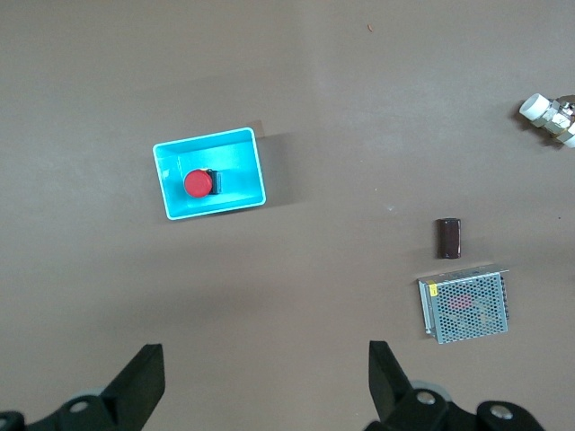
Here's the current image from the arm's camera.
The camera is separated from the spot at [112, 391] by 115 millimeters.
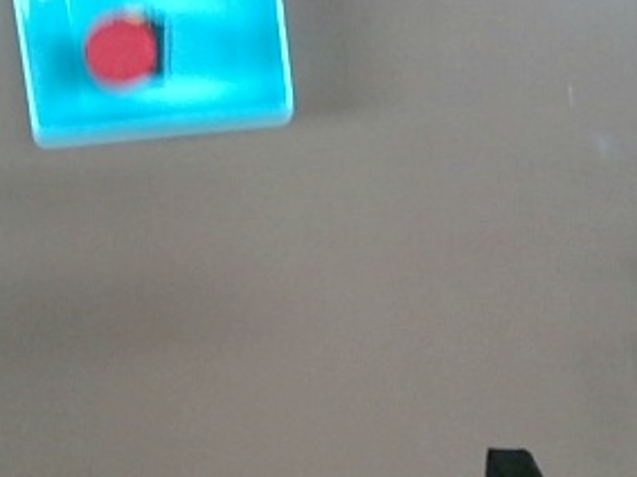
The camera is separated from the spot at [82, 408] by 590 millimeters.
